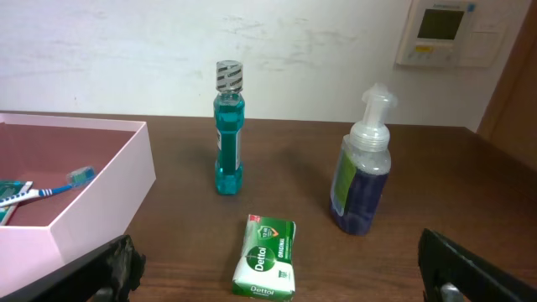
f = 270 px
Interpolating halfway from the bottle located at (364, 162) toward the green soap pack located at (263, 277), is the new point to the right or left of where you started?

Left

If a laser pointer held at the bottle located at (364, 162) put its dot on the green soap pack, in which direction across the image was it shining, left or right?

Left

